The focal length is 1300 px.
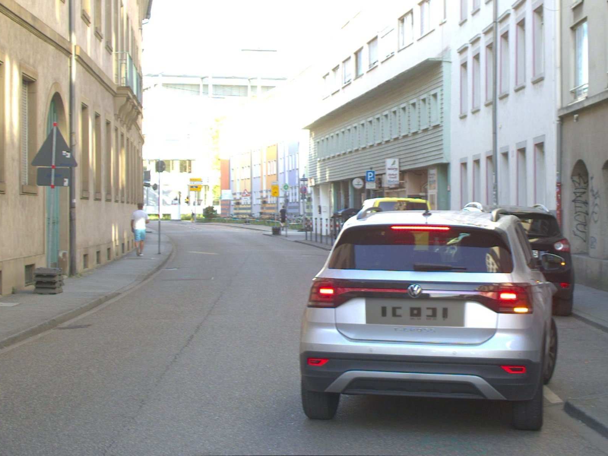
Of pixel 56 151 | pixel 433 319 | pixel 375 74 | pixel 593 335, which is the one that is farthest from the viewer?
pixel 375 74

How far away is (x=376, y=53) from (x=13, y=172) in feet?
128

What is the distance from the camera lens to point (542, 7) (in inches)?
1214

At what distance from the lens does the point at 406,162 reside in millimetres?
50955

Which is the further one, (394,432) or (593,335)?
(593,335)

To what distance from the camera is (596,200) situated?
26815 mm

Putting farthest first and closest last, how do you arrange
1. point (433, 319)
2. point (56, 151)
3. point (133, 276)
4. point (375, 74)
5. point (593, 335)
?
1. point (375, 74)
2. point (133, 276)
3. point (56, 151)
4. point (593, 335)
5. point (433, 319)

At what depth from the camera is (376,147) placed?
59226 mm

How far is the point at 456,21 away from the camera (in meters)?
44.1

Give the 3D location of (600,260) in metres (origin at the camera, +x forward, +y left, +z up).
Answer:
(24.87, -5.65, -0.62)

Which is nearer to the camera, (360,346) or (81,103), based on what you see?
(360,346)

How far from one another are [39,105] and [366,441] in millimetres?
17862

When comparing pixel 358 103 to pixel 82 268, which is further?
pixel 358 103

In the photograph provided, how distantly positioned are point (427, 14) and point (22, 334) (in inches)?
1387

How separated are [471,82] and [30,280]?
70.1 ft

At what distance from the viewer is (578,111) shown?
2713 centimetres

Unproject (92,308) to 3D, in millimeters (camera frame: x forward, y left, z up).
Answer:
(19939, 3250, -1227)

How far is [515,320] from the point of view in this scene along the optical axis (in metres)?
8.72

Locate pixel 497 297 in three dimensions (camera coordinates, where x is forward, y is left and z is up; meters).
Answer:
(8.74, -1.30, -0.46)

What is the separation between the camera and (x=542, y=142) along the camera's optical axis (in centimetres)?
3089

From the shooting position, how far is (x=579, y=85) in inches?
1066

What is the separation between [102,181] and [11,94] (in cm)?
1001

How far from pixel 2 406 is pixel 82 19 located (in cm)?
1993
